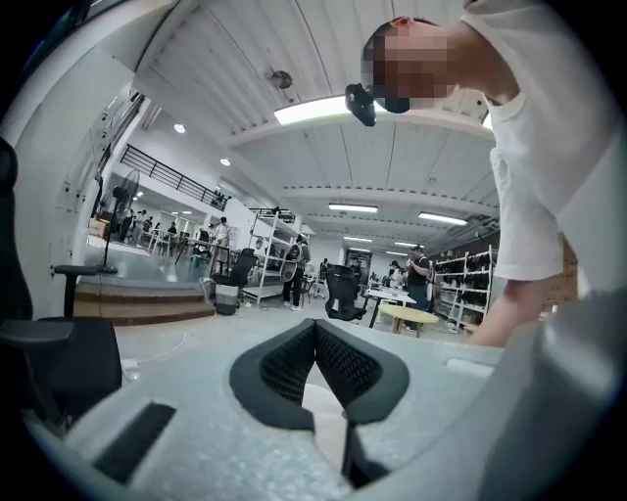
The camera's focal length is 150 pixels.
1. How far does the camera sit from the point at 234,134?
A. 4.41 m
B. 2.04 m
B. 2.04 m
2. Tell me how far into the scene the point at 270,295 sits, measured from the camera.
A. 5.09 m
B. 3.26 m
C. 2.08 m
B. 3.26 m
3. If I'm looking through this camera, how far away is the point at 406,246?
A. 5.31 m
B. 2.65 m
A. 5.31 m
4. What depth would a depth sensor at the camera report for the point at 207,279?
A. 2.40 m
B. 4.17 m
A. 2.40 m
